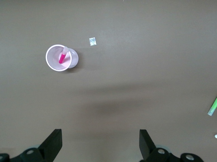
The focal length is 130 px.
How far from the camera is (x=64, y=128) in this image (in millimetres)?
590

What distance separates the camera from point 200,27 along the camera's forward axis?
0.50 metres

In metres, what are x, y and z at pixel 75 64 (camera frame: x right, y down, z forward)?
(-0.135, -0.070, 0.516)

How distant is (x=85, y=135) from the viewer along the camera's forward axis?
0.59 meters

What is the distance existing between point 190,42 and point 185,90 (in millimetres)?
193

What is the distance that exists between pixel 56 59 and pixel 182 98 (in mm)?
536

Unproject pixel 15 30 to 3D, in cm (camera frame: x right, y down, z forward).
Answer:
(-37.7, -20.9, 52.4)

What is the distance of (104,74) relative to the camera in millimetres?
543

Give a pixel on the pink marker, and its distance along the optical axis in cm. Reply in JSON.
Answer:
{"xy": [63, 56], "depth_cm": 46.8}

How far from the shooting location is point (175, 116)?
1.852ft

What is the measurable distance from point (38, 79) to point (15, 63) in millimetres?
117

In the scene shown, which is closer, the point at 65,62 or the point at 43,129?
the point at 65,62

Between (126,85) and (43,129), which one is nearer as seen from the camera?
(126,85)

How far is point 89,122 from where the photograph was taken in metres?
0.58

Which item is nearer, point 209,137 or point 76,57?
point 76,57

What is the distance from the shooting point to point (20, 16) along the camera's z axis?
0.51 meters

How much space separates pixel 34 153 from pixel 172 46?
1.812 feet

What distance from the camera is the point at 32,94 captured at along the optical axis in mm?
567
